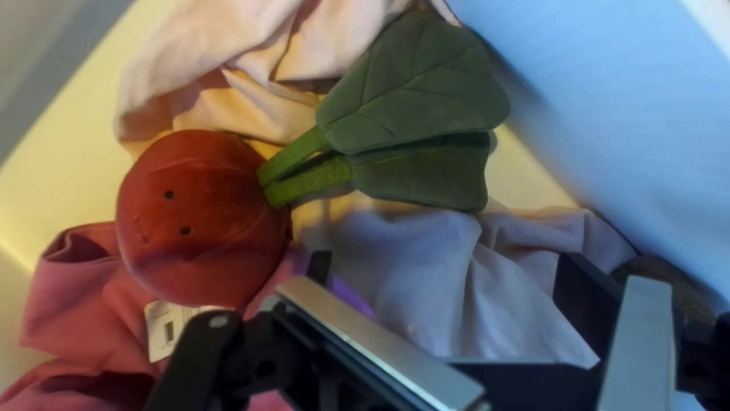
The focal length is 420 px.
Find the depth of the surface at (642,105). 127 mm
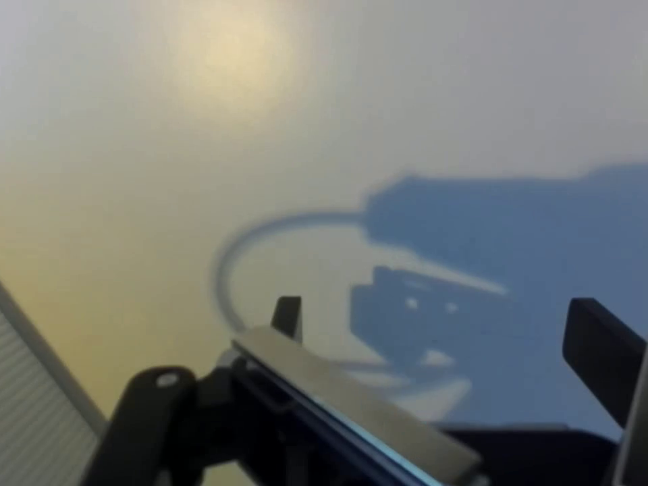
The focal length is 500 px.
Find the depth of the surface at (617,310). 274 mm
